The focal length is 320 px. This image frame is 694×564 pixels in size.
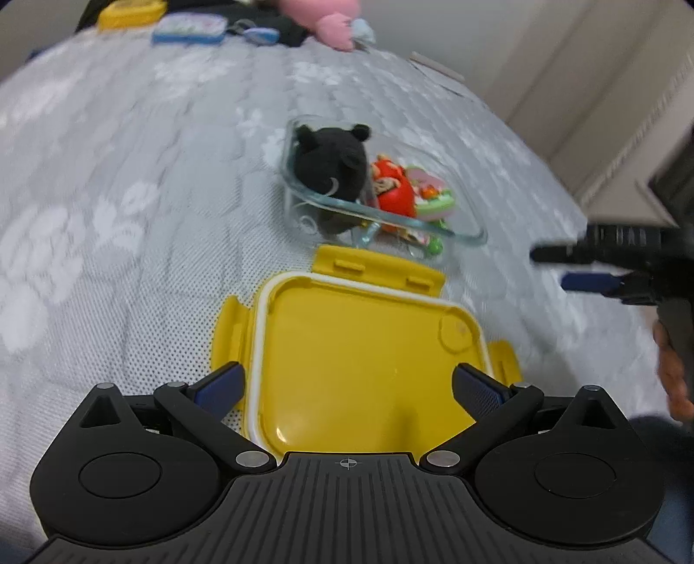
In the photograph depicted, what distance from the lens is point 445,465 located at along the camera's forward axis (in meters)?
0.058

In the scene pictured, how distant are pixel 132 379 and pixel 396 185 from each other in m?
0.253

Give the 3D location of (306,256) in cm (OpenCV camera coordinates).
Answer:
(-3.2, -2.4, 24.5)

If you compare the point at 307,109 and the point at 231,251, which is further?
the point at 307,109

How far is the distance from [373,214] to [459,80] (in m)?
1.311

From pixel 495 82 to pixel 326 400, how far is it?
5.168 feet

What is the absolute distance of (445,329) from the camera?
0.819 feet

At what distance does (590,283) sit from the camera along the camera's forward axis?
167 mm

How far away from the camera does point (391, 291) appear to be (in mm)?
247

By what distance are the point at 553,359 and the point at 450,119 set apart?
23.64 inches

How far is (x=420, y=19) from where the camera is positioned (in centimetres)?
93.8

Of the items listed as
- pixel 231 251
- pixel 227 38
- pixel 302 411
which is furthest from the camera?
pixel 227 38

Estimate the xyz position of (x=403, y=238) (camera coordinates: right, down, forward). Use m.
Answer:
(0.052, -0.046, 0.304)

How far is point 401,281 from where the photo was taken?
259 mm

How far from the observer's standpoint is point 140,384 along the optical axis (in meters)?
0.142

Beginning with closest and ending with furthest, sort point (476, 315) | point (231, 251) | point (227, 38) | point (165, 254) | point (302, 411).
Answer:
point (302, 411), point (165, 254), point (231, 251), point (476, 315), point (227, 38)

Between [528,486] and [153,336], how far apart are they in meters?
0.185

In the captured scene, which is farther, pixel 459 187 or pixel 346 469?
pixel 459 187

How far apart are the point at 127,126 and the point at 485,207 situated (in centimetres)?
47.3

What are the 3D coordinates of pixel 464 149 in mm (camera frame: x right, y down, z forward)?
(226, -267, 564)

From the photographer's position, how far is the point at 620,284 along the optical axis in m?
0.156

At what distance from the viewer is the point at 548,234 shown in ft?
1.630

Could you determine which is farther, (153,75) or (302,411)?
(153,75)
